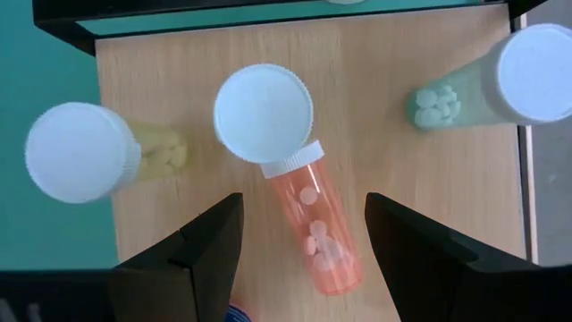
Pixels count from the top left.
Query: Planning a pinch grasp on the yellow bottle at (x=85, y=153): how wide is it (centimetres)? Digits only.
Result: 2.3
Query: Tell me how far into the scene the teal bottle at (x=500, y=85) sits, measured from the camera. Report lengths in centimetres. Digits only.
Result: 7.8
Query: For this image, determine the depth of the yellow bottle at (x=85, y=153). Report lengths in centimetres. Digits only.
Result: 7.4
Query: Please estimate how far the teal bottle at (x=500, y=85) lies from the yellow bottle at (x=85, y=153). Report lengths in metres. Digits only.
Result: 0.111
